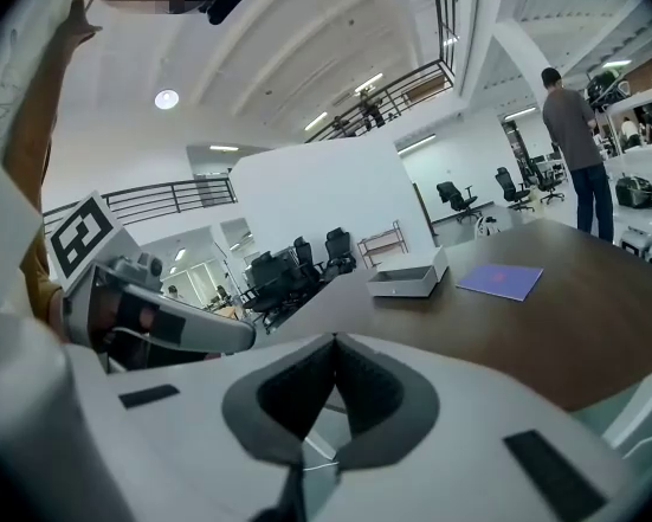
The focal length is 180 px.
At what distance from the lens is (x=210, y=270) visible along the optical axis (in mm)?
8183

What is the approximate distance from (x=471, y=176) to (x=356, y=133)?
10.967ft

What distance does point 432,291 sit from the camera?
0.51 metres

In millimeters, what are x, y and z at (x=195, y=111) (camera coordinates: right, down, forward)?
(-4186, -4568, 3848)

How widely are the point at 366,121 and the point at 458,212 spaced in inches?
136.14

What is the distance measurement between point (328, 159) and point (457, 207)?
3.20 meters

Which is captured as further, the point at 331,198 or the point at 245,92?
the point at 245,92

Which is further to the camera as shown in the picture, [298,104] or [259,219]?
[298,104]

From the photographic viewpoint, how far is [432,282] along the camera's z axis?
1.693 feet

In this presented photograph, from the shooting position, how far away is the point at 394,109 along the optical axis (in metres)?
3.34

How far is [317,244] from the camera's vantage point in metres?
3.60

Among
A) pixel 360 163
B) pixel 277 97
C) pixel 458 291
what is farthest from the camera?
pixel 277 97

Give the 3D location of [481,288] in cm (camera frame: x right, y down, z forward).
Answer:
(41.8, 8.1, 38.7)

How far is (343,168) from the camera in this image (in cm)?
281.4

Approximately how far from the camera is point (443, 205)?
13.920 ft

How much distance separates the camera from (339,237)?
3.14 meters

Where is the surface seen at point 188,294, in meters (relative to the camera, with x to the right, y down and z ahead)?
(-6.396, 1.616, 7.252)

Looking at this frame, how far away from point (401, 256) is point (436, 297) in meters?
0.31

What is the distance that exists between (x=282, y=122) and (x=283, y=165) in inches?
200.38

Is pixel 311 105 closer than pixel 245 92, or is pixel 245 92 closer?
pixel 245 92

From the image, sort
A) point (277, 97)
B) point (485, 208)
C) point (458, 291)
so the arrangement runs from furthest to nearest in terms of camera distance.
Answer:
point (277, 97), point (485, 208), point (458, 291)

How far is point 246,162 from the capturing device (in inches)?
156.06

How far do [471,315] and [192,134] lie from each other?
674.2 cm
